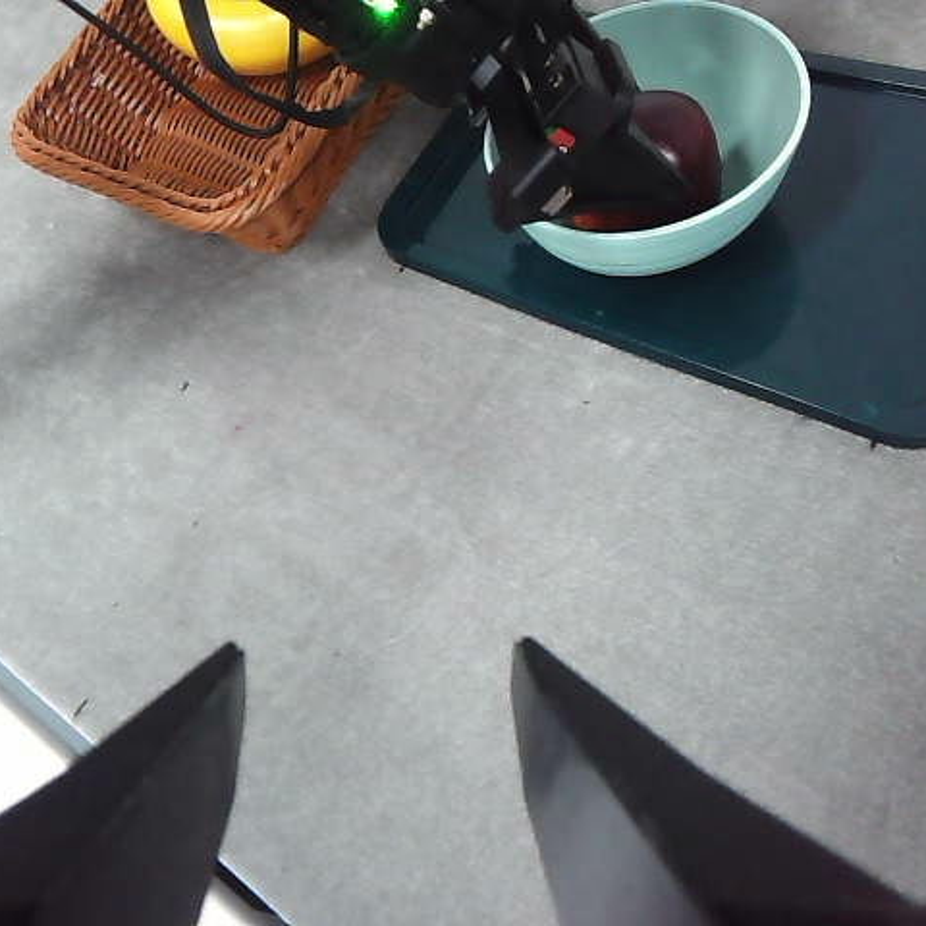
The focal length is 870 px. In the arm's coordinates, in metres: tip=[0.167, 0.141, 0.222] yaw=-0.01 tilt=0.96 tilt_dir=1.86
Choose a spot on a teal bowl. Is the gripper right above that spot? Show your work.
Teal bowl: at (716, 53)
Going straight down, the gripper lands at: (602, 844)
Error right in the picture ~ 0.088 m
Error up in the picture ~ 0.285 m
Picture right, in the arm's axes = (cos(yaw), sin(yaw)) = (cos(-0.01), sin(-0.01)) = (1.000, -0.010)
Picture up, in the arm's axes = (-sin(yaw), cos(yaw)) = (0.010, 1.000)
Move = error right * picture right + error up * picture up = 0.088 * (1.000, -0.010) + 0.285 * (0.010, 1.000) = (0.091, 0.284) m
Target = tip + move = (0.167, 0.141) + (0.091, 0.284) = (0.258, 0.425) m
Length of the move = sqrt(0.091**2 + 0.284**2) = 0.298 m
Lined up (within 0.02 m)? 0.298 >= 0.02, so no
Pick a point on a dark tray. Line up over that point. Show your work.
Dark tray: at (836, 313)
Going straight down, the gripper lands at: (602, 844)
Error right in the picture ~ 0.111 m
Error up in the picture ~ 0.182 m
Picture right, in the arm's axes = (cos(yaw), sin(yaw)) = (cos(-0.01), sin(-0.01)) = (1.000, -0.010)
Picture up, in the arm's axes = (-sin(yaw), cos(yaw)) = (0.010, 1.000)
Move = error right * picture right + error up * picture up = 0.111 * (1.000, -0.010) + 0.182 * (0.010, 1.000) = (0.113, 0.181) m
Target = tip + move = (0.167, 0.141) + (0.113, 0.181) = (0.280, 0.322) m
Length of the move = sqrt(0.113**2 + 0.181**2) = 0.213 m
Lined up before moving (within 0.02 m)? 0.213 >= 0.02, so no
